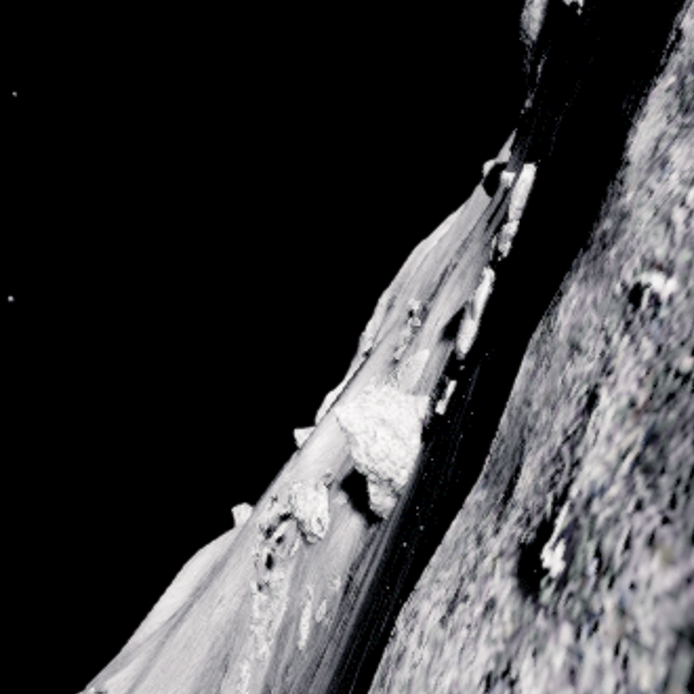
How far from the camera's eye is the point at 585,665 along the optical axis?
1.30 metres

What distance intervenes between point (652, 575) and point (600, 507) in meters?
0.28

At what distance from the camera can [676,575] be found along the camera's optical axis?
1157mm

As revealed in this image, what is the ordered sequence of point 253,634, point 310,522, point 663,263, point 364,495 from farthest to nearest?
point 253,634
point 310,522
point 364,495
point 663,263

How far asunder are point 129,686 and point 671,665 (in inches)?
2818

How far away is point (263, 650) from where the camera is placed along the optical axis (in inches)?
1101

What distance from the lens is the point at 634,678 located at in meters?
1.16

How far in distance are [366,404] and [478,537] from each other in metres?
17.8

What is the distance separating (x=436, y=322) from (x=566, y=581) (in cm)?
2605

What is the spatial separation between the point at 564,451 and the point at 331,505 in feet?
85.0

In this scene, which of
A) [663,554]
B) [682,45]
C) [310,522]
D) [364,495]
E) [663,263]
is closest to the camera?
[663,554]

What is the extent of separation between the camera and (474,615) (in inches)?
72.5

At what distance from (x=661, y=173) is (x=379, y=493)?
1843 cm

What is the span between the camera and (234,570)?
51.9m

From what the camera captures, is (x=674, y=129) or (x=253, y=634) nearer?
(x=674, y=129)

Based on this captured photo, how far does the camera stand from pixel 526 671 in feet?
4.82

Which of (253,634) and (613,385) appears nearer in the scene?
(613,385)

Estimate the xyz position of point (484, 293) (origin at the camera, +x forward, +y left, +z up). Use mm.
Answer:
(13400, -2709, 1140)

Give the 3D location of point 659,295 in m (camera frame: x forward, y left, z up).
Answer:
(1.66, -0.75, 0.14)

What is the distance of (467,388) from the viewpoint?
10.3 m

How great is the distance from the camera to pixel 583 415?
1.78 meters

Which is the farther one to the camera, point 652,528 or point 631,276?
point 631,276

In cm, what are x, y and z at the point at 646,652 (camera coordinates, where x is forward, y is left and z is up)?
(115, -48, -48)
